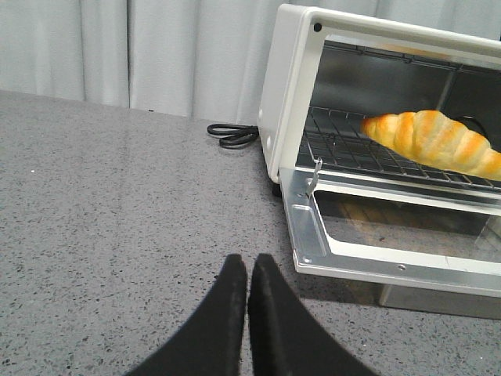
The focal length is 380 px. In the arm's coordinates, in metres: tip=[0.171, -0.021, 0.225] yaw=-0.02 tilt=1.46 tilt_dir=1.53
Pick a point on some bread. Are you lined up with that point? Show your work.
Bread: pixel (432, 140)
Going straight down, the gripper lands: below the image
Offset right in the image ≈ 0.193 m
Offset up in the image ≈ 0.267 m
Image right, in the arm's axes = (cos(yaw), sin(yaw)) = (cos(-0.02), sin(-0.02)) = (1.000, -0.020)
Image up, in the arm's axes = (-sin(yaw), cos(yaw)) = (0.020, 1.000)
Move = offset right × image right + offset up × image up = 0.193 × (1.000, -0.020) + 0.267 × (0.020, 1.000) = (0.198, 0.263) m
New position = tip + move = (0.171, -0.021) + (0.198, 0.263) = (0.369, 0.242) m
Length of the move = √(0.198² + 0.263²) = 0.329 m
Lined up (within 0.02 m)? 0.329 ≥ 0.02, so no
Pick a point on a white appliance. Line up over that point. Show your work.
White appliance: pixel (378, 217)
Going straight down, the gripper lands: below the image
Offset right in the image ≈ 0.175 m
Offset up in the image ≈ 0.278 m
Image right, in the arm's axes = (cos(yaw), sin(yaw)) = (cos(-0.02), sin(-0.02)) = (1.000, -0.020)
Image up, in the arm's axes = (-sin(yaw), cos(yaw)) = (0.020, 1.000)
Move = offset right × image right + offset up × image up = 0.175 × (1.000, -0.020) + 0.278 × (0.020, 1.000) = (0.181, 0.275) m
New position = tip + move = (0.171, -0.021) + (0.181, 0.275) = (0.352, 0.254) m
Length of the move = √(0.181² + 0.275²) = 0.329 m
Lined up before moving (within 0.02 m)? 0.329 ≥ 0.02, so no
